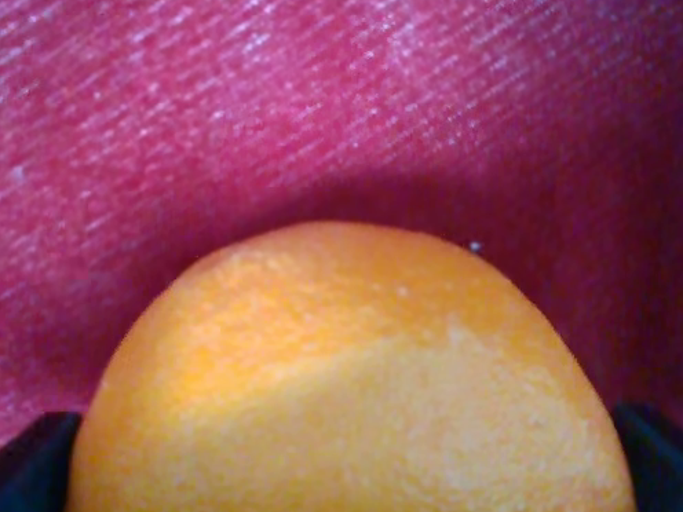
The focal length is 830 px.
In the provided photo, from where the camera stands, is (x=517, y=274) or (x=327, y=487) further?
(x=517, y=274)

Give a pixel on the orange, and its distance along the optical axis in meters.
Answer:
(351, 410), 0.083 meters

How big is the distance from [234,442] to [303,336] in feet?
0.042

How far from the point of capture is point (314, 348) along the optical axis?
0.085m

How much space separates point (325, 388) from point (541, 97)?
2.43 inches

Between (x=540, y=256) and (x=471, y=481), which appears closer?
(x=471, y=481)

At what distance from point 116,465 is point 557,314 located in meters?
0.081

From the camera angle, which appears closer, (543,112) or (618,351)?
(543,112)

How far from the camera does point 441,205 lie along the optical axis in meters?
0.129

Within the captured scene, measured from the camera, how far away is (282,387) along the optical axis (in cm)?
8.4

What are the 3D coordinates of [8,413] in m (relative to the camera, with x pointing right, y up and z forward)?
(-0.054, -0.026, 0.136)

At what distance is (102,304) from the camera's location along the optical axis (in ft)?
0.424

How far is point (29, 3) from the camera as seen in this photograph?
0.108 metres

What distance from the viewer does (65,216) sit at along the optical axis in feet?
0.400

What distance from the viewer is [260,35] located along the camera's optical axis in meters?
0.114

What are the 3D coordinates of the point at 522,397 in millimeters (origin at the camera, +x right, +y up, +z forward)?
(19, -14, 86)

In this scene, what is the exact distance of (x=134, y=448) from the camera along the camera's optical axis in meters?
0.085
